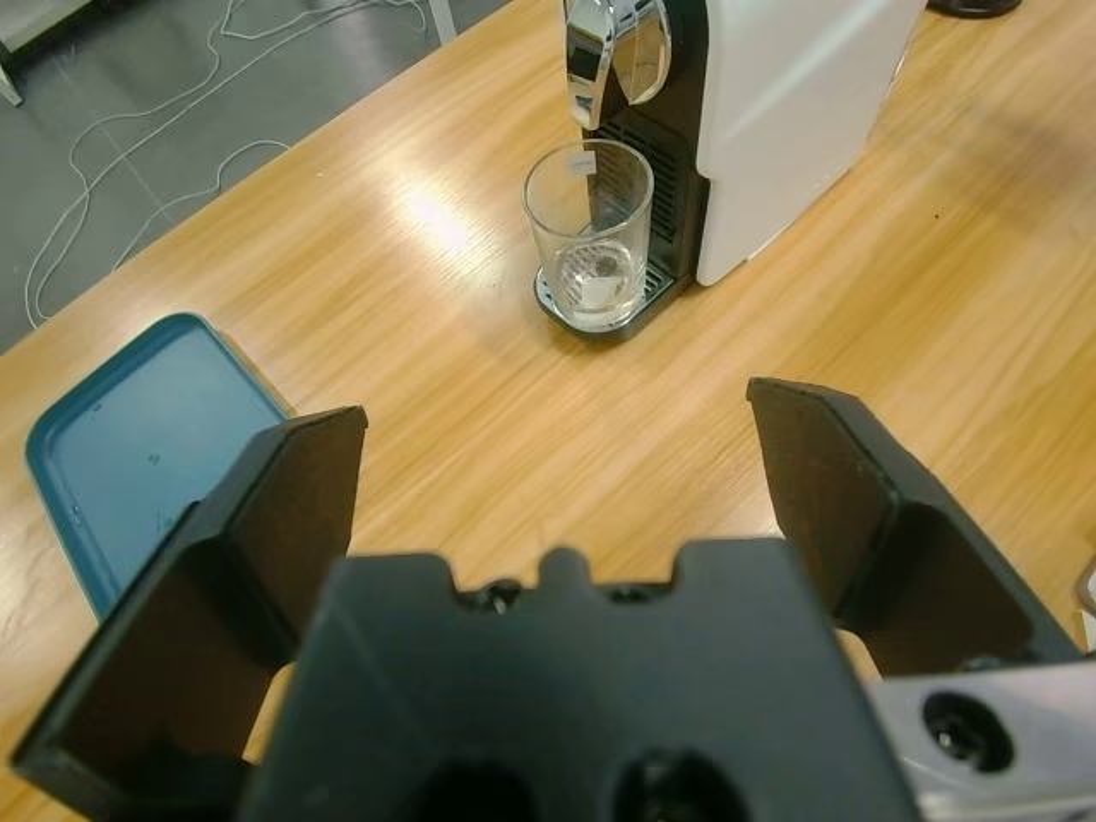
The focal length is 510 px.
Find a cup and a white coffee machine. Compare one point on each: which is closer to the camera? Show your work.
Cup: at (588, 192), depth ≈ 31.9 cm
White coffee machine: at (747, 101), depth ≈ 24.6 cm
Depths: 24.6 < 31.9
Closer to the camera: white coffee machine
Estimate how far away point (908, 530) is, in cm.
7.4
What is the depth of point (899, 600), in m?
0.079
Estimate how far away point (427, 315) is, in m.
0.394
